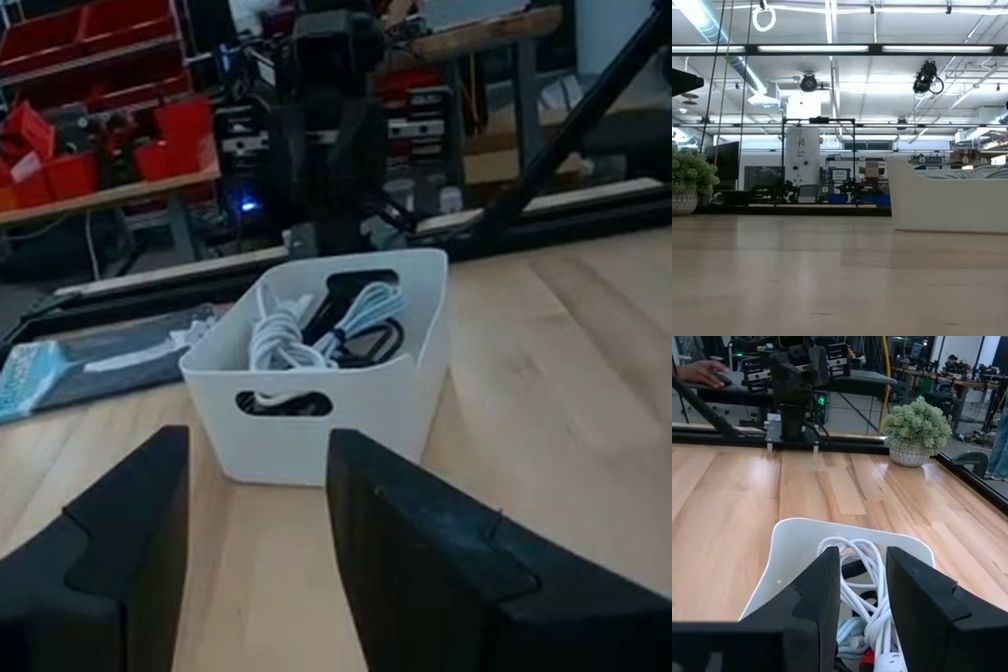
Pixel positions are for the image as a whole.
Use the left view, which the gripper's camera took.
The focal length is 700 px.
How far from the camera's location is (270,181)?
22.44 inches

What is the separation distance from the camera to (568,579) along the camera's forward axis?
0.221 feet

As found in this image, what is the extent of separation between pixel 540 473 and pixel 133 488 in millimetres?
362

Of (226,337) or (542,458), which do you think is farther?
(226,337)

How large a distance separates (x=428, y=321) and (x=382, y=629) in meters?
0.444

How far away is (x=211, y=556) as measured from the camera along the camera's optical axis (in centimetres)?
37.7

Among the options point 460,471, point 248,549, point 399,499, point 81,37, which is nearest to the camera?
point 399,499

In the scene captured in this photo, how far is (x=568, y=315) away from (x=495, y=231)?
0.634 ft

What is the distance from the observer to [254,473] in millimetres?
422

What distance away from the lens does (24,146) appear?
2448mm

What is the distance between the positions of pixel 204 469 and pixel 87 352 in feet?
0.969

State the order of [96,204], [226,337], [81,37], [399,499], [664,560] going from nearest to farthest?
[399,499]
[664,560]
[226,337]
[96,204]
[81,37]

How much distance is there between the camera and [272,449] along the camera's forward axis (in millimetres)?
410

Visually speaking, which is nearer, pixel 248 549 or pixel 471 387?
pixel 248 549

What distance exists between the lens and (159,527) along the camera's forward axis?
7.0 centimetres

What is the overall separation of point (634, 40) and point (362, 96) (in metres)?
0.298

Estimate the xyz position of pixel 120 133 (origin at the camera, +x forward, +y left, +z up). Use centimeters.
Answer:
(250.2, 79.6, 75.1)

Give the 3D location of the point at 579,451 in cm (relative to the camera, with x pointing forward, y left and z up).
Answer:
(42.5, -13.4, -6.6)

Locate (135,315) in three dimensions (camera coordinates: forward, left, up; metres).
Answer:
(0.790, 0.233, 0.024)

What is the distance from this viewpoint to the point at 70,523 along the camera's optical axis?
0.226ft

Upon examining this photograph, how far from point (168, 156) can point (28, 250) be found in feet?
4.500

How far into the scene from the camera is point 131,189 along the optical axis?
238.5 cm

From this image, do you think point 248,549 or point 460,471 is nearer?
point 248,549
